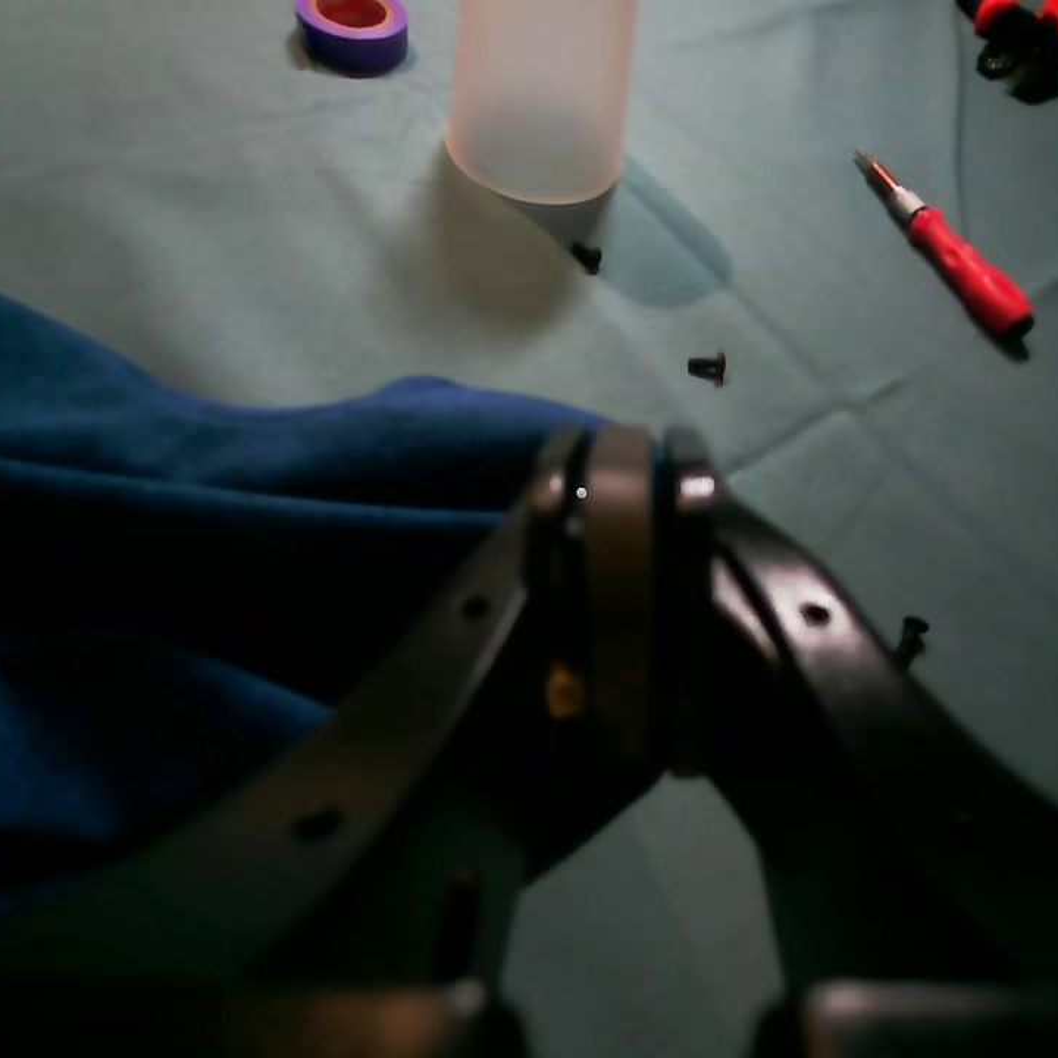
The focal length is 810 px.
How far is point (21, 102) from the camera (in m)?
0.320
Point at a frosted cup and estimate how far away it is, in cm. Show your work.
Location: (542, 53)
Edge pixels: (454, 90), (626, 105)
Span in pixels = √((626 - 454)² + (105 - 90)²) = 173 px
Real span ≈ 7.4 cm
Depth = focal length × real span / span in pixels = 810 × 7.4 / 173 = 34.6 cm
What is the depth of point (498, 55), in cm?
32.3
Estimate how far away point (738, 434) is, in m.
0.307
